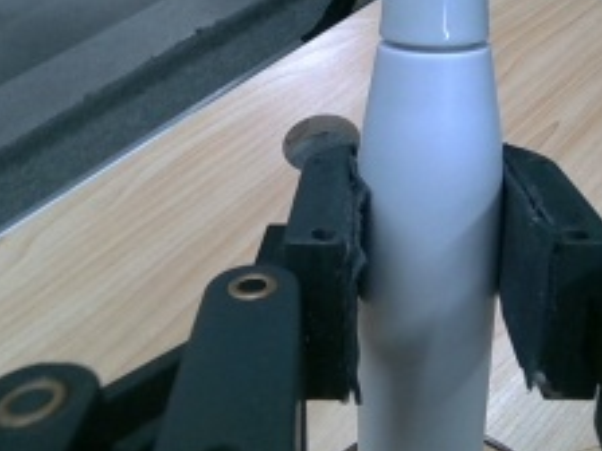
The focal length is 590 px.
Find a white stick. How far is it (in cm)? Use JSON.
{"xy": [431, 132], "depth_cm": 8.7}
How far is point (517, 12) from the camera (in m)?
0.443
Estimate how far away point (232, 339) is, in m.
0.062
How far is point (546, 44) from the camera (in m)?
0.417
